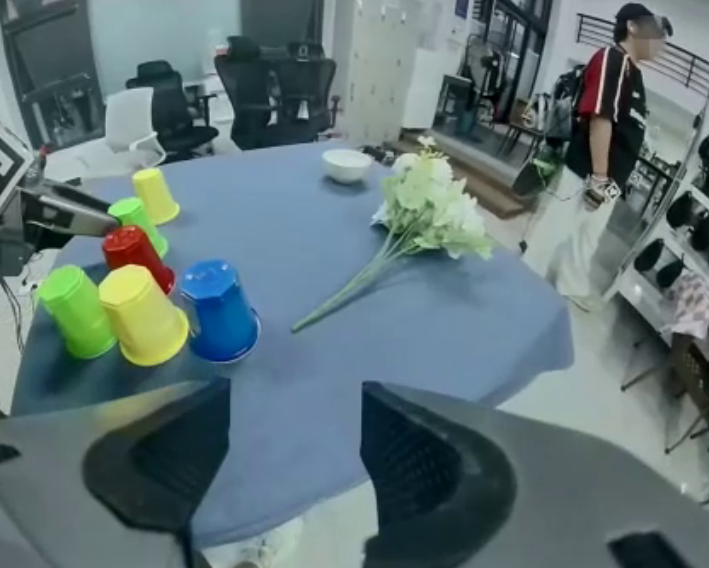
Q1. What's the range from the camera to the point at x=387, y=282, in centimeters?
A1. Around 33.0 centimeters.

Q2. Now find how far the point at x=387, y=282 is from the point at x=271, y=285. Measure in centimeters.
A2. approx 14.4 centimeters

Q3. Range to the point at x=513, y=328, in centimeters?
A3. About 31.3 centimeters.

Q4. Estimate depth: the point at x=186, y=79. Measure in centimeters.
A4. The camera is 188.6 centimeters from the point at x=186, y=79.

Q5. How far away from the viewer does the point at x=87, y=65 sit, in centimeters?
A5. Roughly 115.0 centimeters.

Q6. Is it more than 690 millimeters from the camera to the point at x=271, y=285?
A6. No

